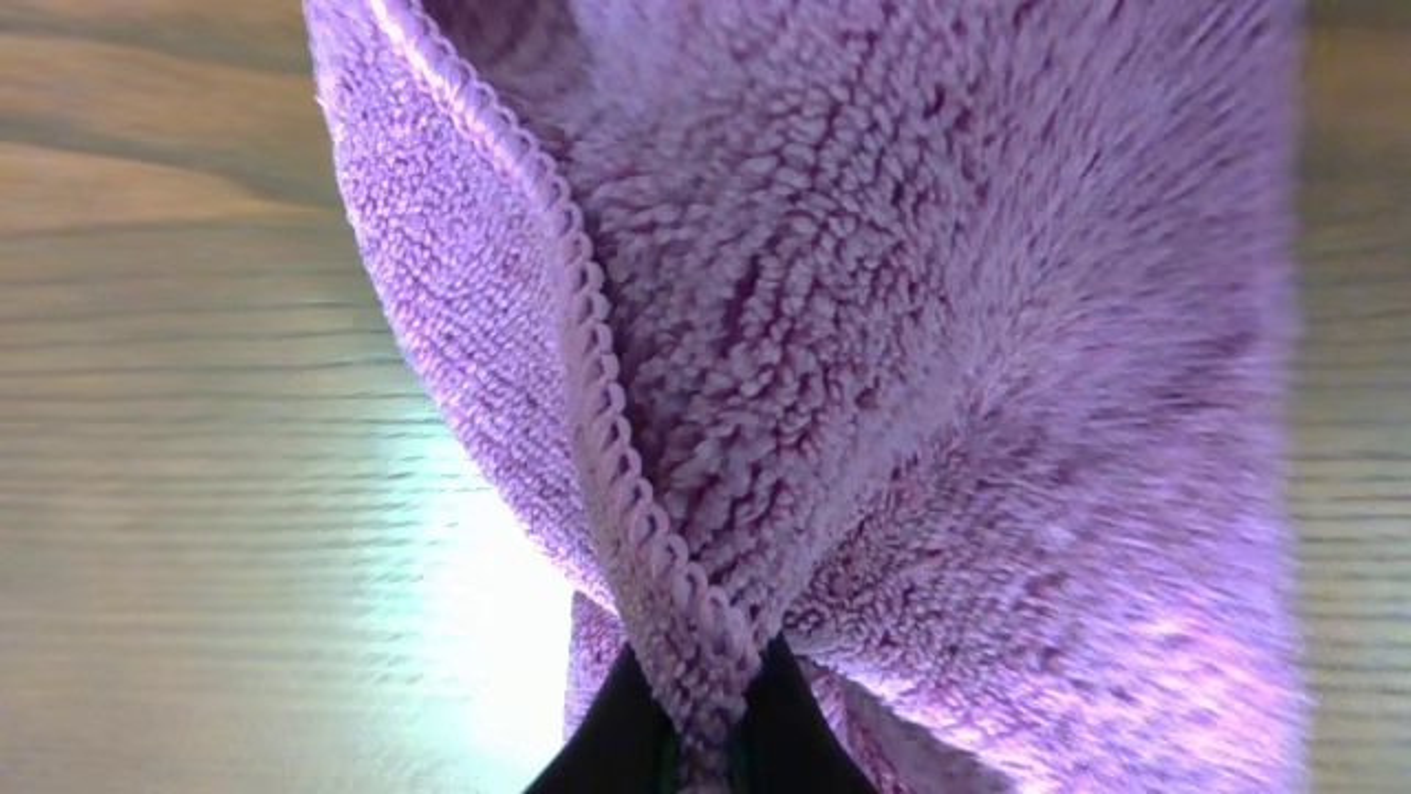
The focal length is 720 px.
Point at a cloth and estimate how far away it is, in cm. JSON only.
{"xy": [885, 331], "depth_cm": 10.7}
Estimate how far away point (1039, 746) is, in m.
0.127
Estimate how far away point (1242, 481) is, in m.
0.119
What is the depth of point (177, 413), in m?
0.133
